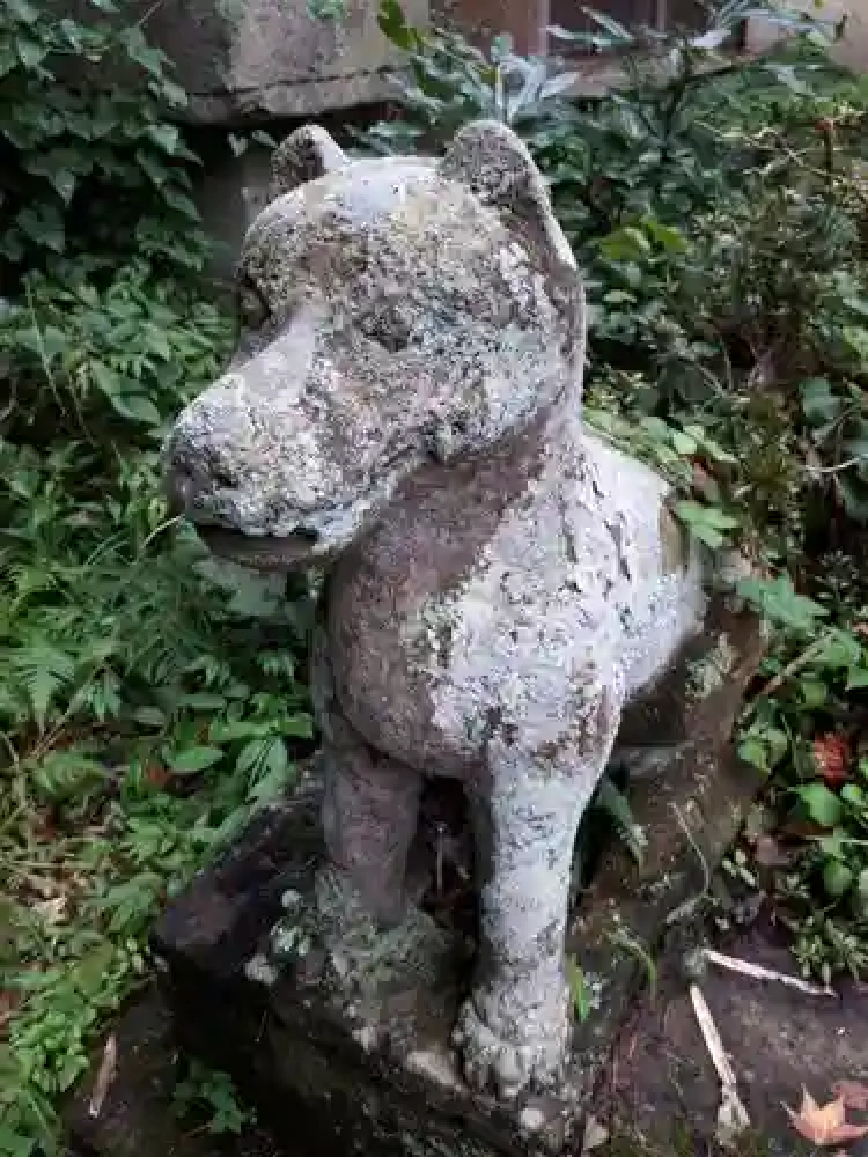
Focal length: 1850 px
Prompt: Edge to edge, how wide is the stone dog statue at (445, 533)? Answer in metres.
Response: ~0.284 metres

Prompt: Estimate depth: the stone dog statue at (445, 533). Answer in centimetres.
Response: ~119.2 centimetres

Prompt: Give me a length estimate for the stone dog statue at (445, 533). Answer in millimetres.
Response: ~600 millimetres

